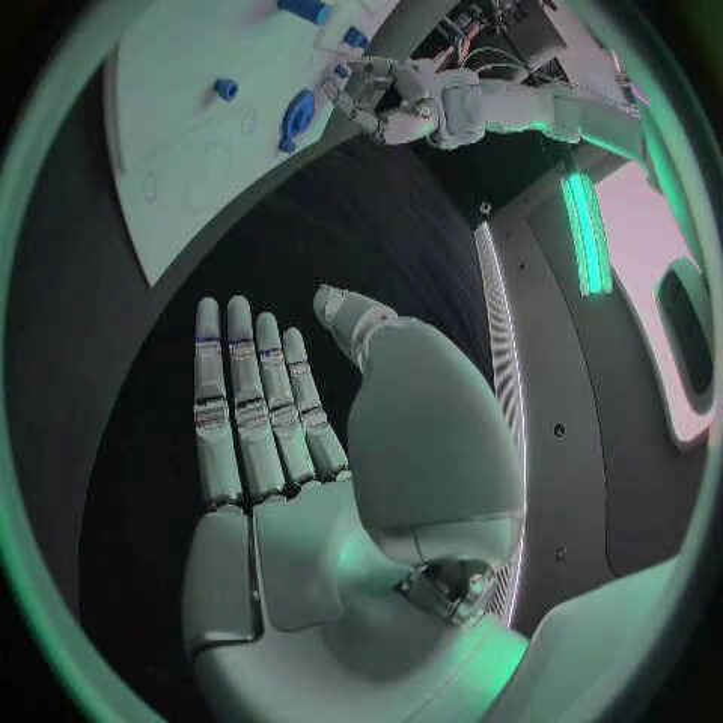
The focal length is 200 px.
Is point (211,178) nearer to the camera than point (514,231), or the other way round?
Point (211,178).
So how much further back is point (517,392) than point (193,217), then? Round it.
1.3 metres.
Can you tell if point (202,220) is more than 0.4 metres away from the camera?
Nope.
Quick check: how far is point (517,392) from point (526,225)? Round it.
2.0 metres.
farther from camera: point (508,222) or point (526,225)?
Point (508,222).
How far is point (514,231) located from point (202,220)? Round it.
3.3 metres.
